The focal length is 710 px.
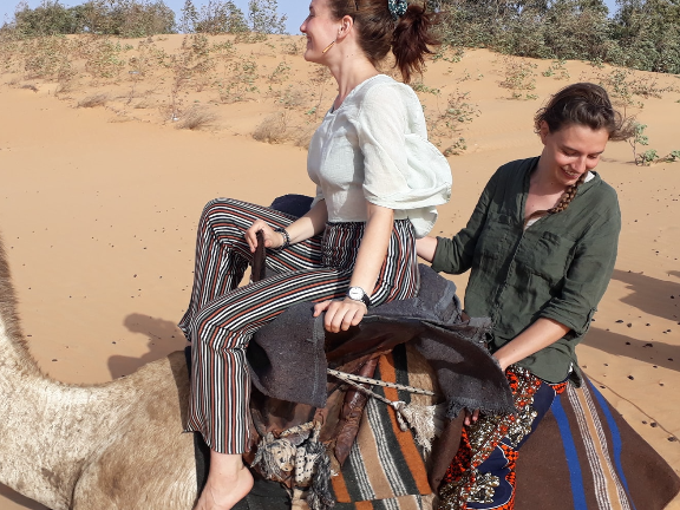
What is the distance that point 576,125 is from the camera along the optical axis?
107 inches

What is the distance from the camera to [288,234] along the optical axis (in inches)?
118

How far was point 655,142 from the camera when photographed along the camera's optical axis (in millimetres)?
17660

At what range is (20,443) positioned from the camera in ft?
9.53

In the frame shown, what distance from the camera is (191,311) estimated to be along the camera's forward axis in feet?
10.4

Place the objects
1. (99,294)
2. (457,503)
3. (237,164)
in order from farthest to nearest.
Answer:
(237,164)
(99,294)
(457,503)

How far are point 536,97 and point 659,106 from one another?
344 cm

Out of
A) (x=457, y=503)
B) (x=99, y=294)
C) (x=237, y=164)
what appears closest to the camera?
(x=457, y=503)

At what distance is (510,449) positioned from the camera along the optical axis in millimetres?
2668

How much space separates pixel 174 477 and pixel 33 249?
25.3ft

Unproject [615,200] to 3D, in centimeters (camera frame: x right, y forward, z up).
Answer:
(108, 290, 22)

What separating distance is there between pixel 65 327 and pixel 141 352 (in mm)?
1130

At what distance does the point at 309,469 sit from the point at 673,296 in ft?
21.9

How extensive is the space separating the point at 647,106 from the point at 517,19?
7188mm

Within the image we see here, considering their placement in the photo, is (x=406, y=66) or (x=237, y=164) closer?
(x=406, y=66)

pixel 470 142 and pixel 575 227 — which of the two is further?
pixel 470 142

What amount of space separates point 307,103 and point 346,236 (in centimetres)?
1741

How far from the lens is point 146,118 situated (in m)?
18.7

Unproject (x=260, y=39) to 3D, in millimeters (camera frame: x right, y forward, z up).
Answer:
(-2888, 25441, 7746)

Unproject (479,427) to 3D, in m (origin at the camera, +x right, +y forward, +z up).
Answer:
(0.51, 2.62, -0.63)

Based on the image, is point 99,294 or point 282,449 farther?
point 99,294

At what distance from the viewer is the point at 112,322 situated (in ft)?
23.1

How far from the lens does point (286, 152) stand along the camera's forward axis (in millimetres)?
16298
